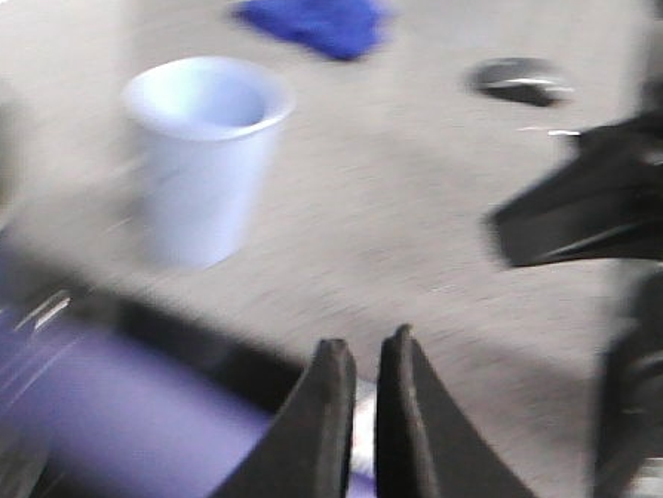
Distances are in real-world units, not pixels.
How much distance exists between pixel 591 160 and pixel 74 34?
0.52m

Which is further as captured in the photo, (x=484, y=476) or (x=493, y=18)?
(x=493, y=18)

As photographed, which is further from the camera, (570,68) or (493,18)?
(493,18)

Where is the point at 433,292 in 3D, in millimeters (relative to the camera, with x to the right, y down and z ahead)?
(68, 29, 487)

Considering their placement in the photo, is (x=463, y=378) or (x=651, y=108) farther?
(x=463, y=378)

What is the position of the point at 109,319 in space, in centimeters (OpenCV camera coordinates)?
(-12.1, 3.8, 41.4)

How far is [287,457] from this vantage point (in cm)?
8.1

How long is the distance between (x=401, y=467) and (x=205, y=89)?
0.39 metres

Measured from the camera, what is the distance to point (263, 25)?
755 millimetres

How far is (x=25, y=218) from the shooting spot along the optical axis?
471 mm

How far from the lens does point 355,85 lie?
700mm

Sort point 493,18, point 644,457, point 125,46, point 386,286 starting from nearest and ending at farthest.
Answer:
point 644,457
point 386,286
point 125,46
point 493,18

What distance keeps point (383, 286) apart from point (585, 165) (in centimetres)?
19.2

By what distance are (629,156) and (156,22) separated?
0.55m

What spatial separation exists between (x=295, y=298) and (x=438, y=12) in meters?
0.56

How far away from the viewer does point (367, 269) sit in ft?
1.62

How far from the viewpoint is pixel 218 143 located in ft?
1.28

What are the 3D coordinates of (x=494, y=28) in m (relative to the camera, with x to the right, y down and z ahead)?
(0.203, -0.274, 0.883)

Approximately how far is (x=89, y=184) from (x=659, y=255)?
0.37m

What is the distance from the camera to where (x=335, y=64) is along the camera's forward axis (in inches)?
28.70

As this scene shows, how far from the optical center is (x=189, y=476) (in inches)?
10.27

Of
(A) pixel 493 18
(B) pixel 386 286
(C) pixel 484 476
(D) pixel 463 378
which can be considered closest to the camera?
(C) pixel 484 476

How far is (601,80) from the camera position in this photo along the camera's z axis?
0.82m
